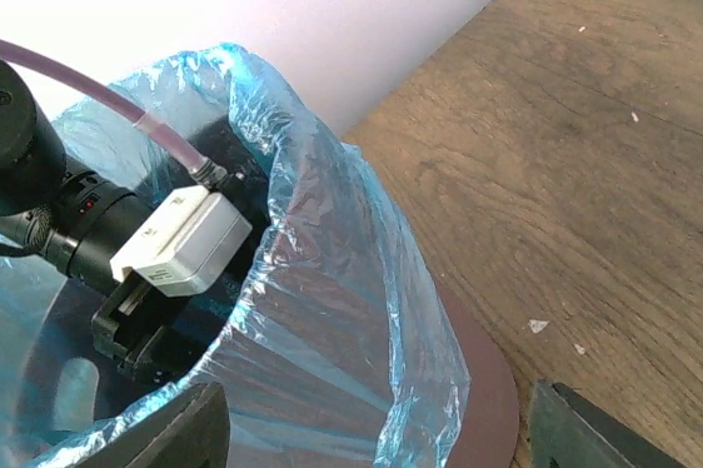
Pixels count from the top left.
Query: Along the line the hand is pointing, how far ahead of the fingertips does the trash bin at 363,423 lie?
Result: 6.9 centimetres.
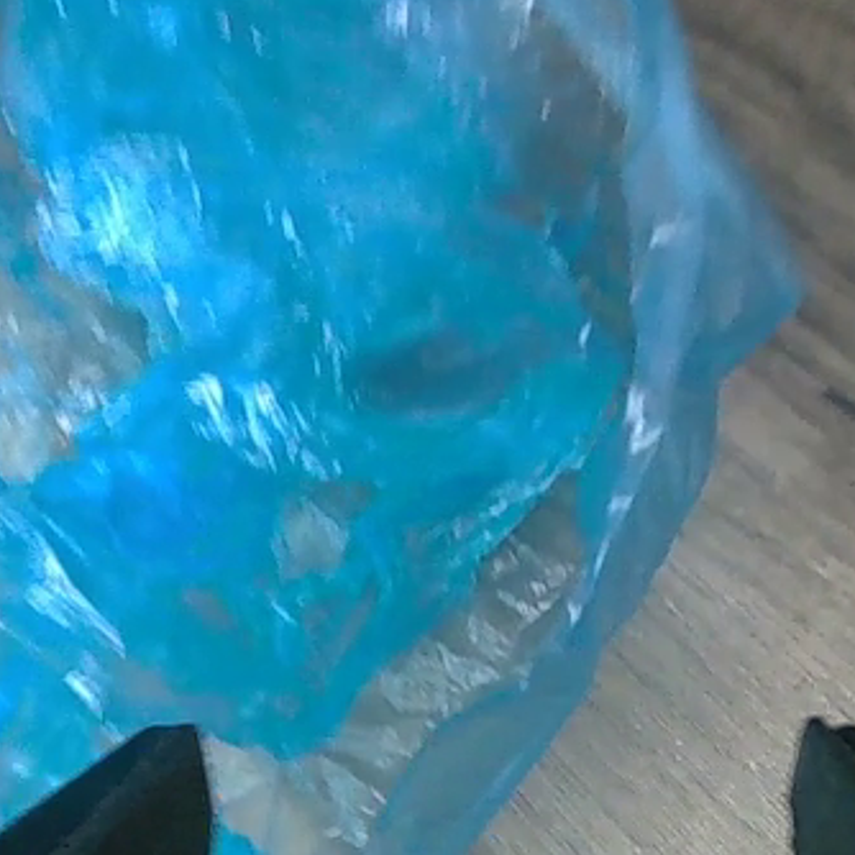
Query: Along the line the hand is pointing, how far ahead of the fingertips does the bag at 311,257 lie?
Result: 3.2 centimetres.
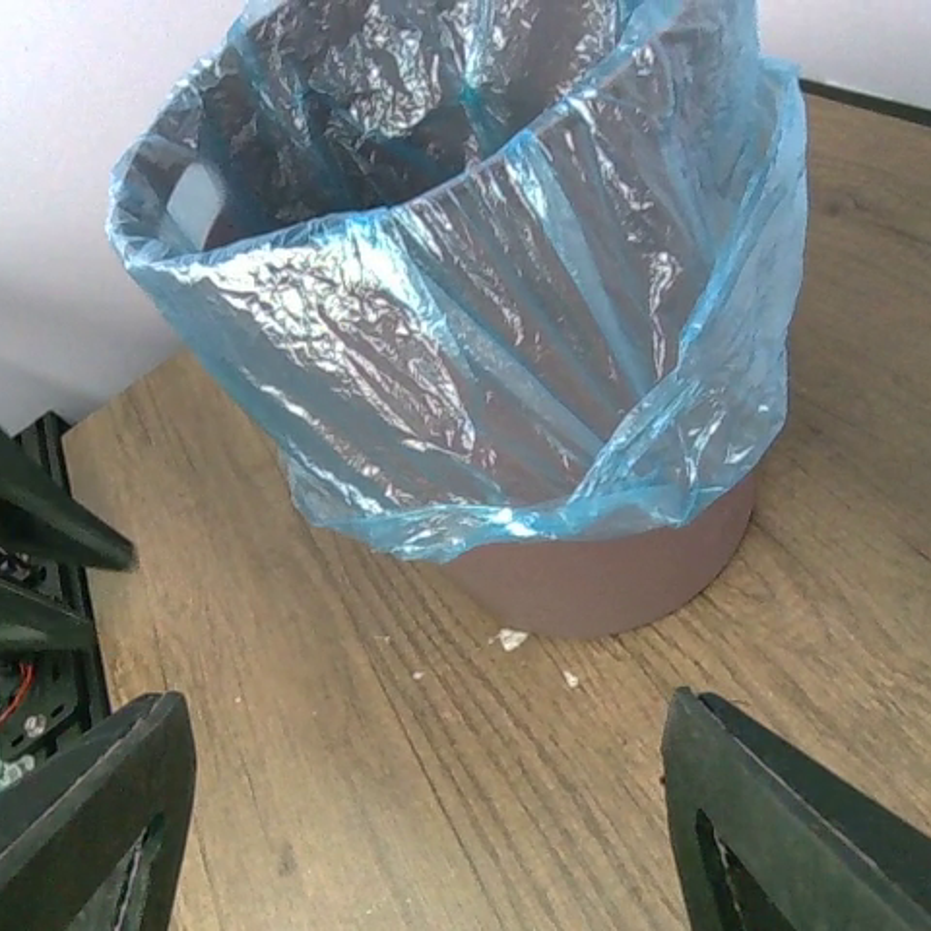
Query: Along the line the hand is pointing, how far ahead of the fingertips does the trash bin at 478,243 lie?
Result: 12.4 centimetres.
